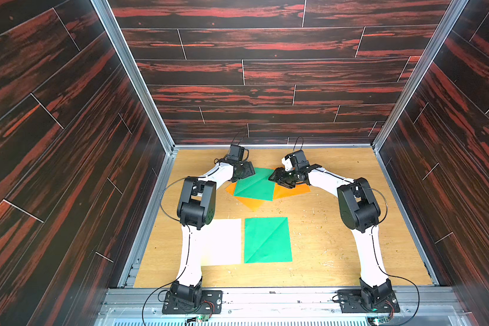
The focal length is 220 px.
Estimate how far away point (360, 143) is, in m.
1.280
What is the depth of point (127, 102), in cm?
88.8
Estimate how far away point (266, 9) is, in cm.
73.8
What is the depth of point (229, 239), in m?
0.892
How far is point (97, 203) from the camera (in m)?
0.732
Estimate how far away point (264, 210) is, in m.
0.987
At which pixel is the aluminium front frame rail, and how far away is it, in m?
(142, 306), 0.686 m
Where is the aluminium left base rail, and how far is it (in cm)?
(128, 279), 82.2 cm
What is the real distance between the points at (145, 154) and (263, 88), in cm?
63.9
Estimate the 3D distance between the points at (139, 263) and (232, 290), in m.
0.387
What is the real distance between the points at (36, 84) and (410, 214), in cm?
138.2
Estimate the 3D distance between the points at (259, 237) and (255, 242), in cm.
2.4
